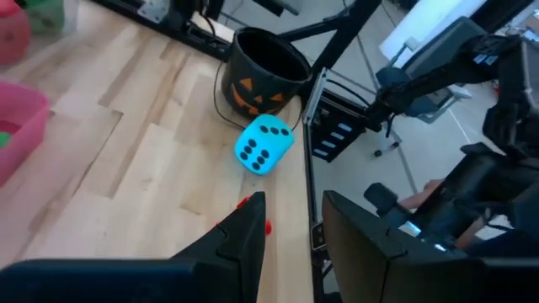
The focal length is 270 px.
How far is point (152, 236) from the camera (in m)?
0.362
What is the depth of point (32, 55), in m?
0.439
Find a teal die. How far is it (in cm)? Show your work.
Pixel: (264, 142)
Edges: (244, 166), (281, 121)
Apparent size = sqrt((281 - 244)^2 + (166 - 121)^2) = 58 px
Real size ≈ 10.7 cm
Depth = focal length * real size / apparent size = 270 * 10.7 / 58 = 49.8 cm
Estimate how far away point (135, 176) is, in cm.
40.1
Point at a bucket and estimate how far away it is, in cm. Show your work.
Pixel: (266, 75)
Edges: (230, 47), (289, 101)
Apparent size = sqrt((289 - 230)^2 + (101 - 47)^2) = 80 px
Real size ≈ 15.4 cm
Depth = focal length * real size / apparent size = 270 * 15.4 / 80 = 52.0 cm
